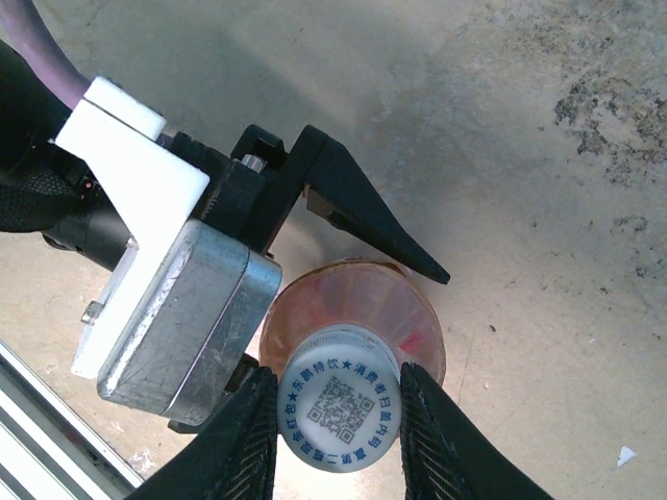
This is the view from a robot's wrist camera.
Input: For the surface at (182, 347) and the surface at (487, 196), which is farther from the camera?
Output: Between the surface at (182, 347) and the surface at (487, 196), the greater distance from the camera belongs to the surface at (487, 196).
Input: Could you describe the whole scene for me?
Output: A bottle with a white cap, printed with Chinese characters and a QR code, is seen from above between two black fingers at the bottom edge. To its left is a mechanical device with a metal box, a white bracket and a pointed black jaw. The surface below is a scuffed, greyish-beige floor with dark speckles at the upper right.
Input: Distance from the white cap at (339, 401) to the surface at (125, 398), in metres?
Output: Going straight from the surface at (125, 398) to the white cap at (339, 401) covers 0.05 metres.
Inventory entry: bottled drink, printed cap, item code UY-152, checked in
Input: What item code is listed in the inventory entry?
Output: UY-152
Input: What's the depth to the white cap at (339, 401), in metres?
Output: The white cap at (339, 401) sits 0.09 metres from the camera.
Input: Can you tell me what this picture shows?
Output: It shows a clear, pinkish bottle with a printed white cap between two black gripper fingers, with another mechanical device beside it.
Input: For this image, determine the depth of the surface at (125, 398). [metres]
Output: The surface at (125, 398) sits 0.08 metres from the camera.
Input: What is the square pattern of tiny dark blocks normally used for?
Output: Scanning with a phone or reader
